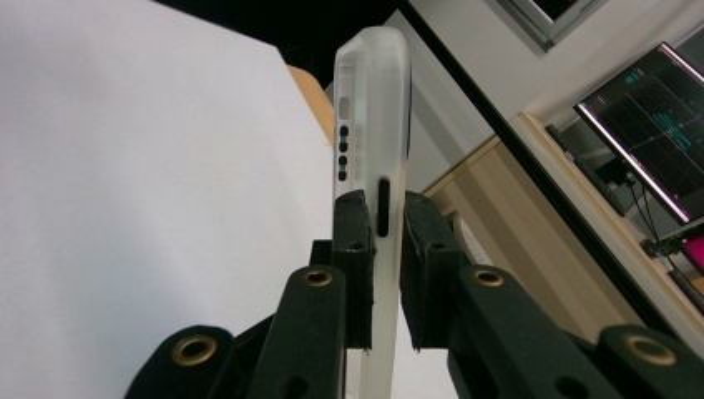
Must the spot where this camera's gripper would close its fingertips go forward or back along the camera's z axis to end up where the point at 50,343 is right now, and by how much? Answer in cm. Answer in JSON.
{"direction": "forward", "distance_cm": 7.0}

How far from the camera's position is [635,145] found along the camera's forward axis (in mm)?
1417

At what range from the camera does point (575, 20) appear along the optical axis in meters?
1.159

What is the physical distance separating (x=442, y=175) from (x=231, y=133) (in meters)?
1.194

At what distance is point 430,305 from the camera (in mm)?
79

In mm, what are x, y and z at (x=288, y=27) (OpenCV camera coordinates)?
(-248, -671, 1408)

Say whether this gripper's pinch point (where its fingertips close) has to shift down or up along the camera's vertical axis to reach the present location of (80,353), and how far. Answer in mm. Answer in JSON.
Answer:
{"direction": "down", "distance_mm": 74}

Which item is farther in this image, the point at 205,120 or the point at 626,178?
the point at 626,178

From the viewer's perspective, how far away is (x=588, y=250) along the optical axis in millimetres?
902

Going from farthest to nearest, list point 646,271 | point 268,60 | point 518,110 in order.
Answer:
point 518,110
point 646,271
point 268,60

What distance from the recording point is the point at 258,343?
6.6 centimetres

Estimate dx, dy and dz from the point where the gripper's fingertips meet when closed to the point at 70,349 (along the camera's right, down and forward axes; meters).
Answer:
(-0.155, 0.072, 0.073)

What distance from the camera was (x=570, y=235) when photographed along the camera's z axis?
1202 millimetres

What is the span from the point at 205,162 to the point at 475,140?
48.12 inches

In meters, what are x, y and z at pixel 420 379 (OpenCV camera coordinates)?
(0.066, 0.171, 0.340)

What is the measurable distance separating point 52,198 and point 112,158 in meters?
0.053

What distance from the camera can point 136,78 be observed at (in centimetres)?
33.0

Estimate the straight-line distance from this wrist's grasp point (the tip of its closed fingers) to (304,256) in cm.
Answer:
23.5

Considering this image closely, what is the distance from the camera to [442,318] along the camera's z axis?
0.080m

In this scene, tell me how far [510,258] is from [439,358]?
3.559 ft

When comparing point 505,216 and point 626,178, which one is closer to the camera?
point 505,216

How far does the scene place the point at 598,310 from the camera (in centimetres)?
116.0

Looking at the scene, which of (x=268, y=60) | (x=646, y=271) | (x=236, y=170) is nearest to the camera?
(x=236, y=170)

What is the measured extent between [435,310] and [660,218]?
1.913m

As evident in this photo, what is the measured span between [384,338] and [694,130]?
1.778 meters

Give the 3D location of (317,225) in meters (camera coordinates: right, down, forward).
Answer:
(-0.035, 0.027, 0.376)

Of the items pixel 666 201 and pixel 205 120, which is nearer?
pixel 205 120
